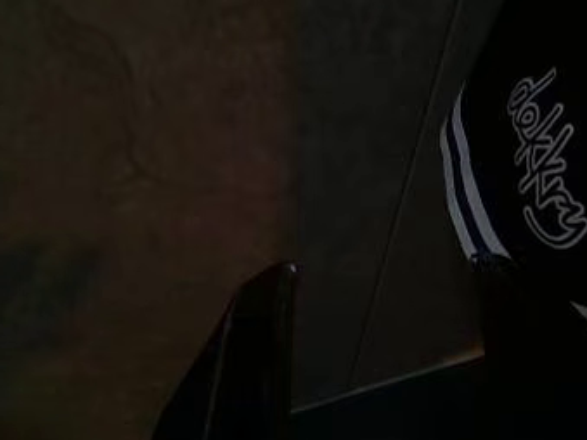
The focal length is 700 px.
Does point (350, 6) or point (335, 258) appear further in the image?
point (335, 258)

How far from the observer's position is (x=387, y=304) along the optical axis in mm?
658

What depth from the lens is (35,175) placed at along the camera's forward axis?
384 millimetres

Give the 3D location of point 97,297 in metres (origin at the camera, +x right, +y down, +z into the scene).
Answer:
(-0.136, 0.053, 0.500)

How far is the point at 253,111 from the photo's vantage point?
39.7 centimetres

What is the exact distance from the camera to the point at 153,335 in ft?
1.882

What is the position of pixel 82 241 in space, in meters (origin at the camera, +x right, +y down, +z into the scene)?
(-0.131, 0.013, 0.445)

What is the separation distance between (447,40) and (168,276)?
25.8 cm

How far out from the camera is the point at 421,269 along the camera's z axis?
0.615m

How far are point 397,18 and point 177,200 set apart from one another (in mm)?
176

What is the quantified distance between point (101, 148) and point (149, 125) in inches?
1.15

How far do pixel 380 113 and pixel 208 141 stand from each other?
0.355 ft

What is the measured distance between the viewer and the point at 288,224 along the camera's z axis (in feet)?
1.652

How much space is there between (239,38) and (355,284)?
0.312 meters

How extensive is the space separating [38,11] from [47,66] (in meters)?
0.032

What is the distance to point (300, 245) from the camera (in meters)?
0.533

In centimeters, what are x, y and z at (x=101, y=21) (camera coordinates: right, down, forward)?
(-8.6, -8.9, 31.4)

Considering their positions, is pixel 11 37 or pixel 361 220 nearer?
pixel 11 37

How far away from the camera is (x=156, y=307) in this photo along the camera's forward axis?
54.2 cm

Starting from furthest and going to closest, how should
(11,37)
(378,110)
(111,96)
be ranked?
(378,110) → (111,96) → (11,37)

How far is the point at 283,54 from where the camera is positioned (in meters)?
0.366

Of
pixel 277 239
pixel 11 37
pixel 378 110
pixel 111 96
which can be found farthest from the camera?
pixel 277 239
